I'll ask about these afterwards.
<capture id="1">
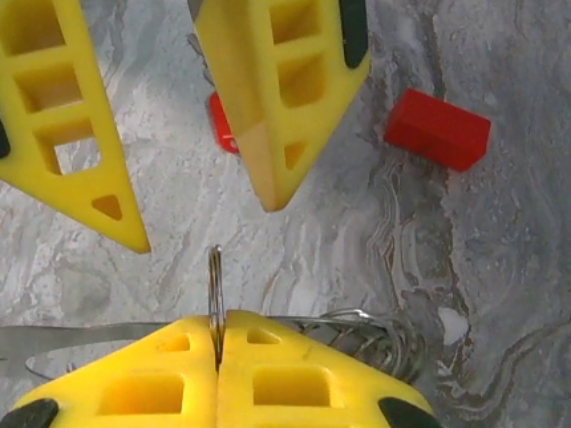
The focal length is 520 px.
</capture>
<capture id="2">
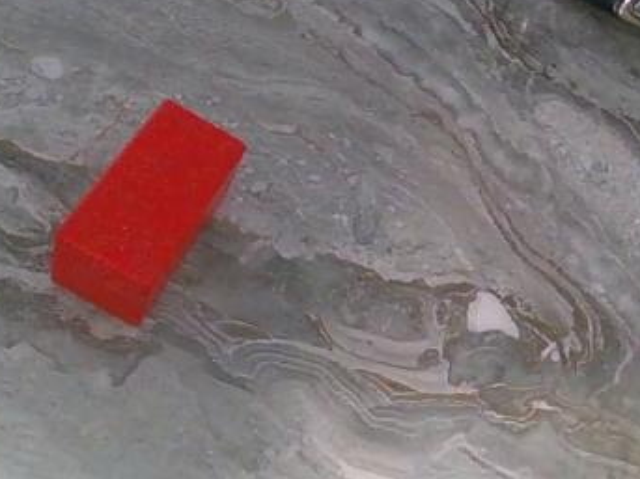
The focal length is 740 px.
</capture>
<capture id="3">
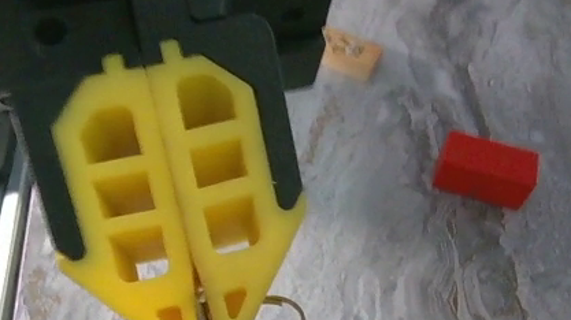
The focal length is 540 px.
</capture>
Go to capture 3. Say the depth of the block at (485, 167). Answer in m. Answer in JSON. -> {"estimate_m": 0.342}
